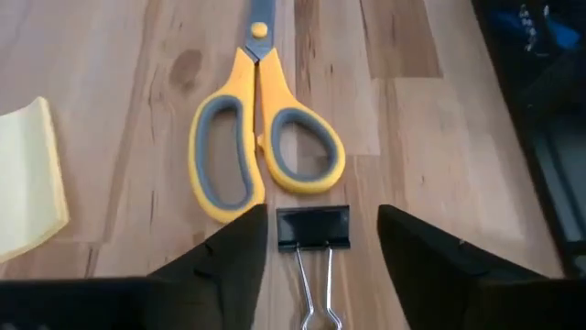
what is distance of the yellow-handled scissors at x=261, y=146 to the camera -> It's roughly 15.4 centimetres from the lens.
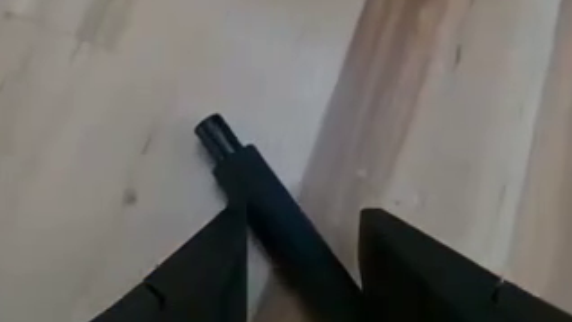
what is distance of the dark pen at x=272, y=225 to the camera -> It's roughly 11.1 centimetres from the lens.
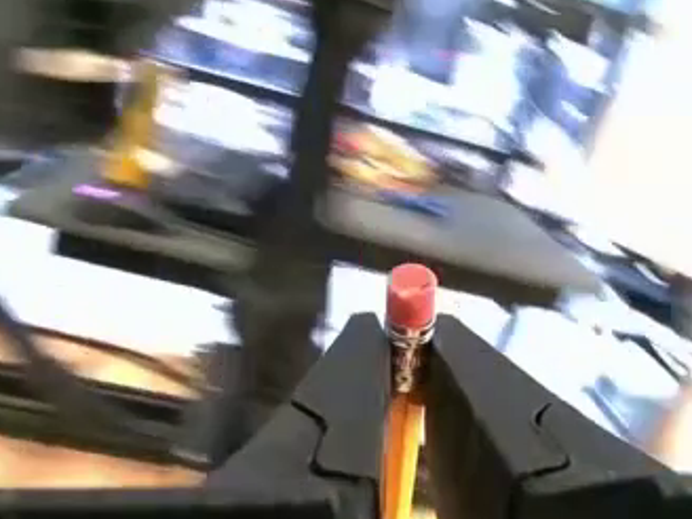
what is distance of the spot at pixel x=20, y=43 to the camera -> It's roughly 20.9 centimetres from the lens.
